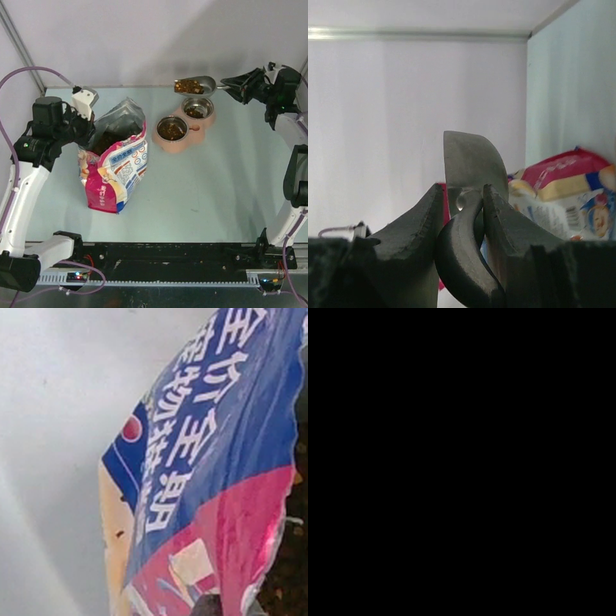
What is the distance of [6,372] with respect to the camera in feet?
1.584

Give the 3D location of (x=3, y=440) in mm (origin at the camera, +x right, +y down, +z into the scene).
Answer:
(-98, -13, 470)

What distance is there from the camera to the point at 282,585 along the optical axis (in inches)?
13.50

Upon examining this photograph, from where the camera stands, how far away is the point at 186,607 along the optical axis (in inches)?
5.99

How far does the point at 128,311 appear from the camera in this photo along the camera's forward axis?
47.8cm

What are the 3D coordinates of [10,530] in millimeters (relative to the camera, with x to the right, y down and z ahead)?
(-92, 46, 453)

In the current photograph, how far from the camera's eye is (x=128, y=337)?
18.63 inches

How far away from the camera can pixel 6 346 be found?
488mm

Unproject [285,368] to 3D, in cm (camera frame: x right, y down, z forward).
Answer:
(2.5, -1.7, 12.5)

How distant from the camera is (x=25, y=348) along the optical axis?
19.09 inches

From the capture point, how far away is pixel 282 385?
123 millimetres

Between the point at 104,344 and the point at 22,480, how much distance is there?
0.107 metres

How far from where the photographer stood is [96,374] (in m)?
0.471
